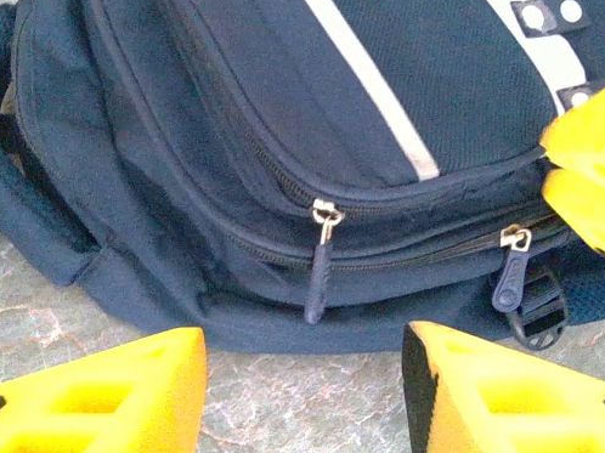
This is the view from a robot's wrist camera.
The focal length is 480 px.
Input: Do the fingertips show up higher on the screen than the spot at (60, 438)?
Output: yes
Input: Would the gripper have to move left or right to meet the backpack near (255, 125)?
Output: left
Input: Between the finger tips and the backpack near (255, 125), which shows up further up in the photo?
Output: the backpack near (255, 125)
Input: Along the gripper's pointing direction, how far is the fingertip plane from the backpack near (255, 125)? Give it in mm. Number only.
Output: 103
